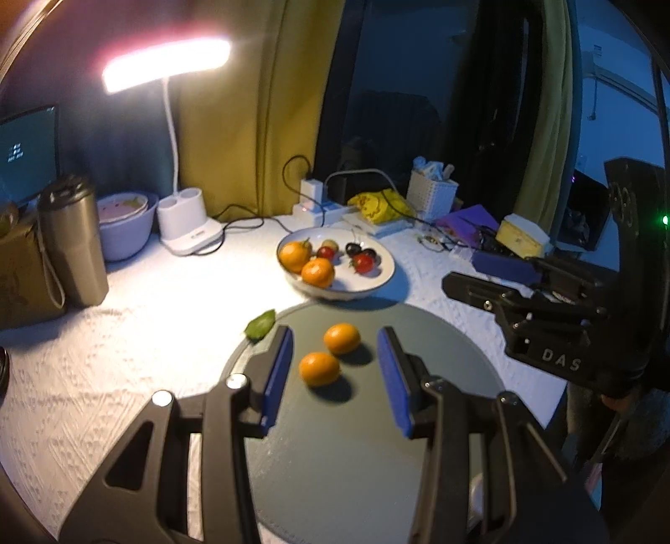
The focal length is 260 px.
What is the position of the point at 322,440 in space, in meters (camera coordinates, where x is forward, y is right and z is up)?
(0.181, -0.009, -0.143)

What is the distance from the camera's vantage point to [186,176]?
38.7 centimetres

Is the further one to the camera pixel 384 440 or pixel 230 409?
pixel 384 440

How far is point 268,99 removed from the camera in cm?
36.8

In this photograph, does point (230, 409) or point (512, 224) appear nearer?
point (230, 409)

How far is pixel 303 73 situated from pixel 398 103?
1.242 feet

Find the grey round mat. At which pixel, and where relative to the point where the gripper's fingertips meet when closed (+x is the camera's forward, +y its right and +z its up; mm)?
(356, 460), offset (37, 20, -122)

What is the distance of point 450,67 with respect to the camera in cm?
61.8

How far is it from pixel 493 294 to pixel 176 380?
270 mm

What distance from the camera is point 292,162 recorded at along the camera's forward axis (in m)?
0.471

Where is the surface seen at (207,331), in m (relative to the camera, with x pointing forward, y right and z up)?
(0.257, -0.141, -0.068)

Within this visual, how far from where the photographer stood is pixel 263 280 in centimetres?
35.1

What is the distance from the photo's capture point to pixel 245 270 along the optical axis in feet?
1.189

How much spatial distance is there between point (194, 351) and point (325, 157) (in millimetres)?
501

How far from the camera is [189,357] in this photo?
0.732 feet

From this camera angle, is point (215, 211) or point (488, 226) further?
point (488, 226)

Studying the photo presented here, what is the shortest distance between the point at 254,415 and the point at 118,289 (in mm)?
344

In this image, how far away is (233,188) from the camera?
44.9cm
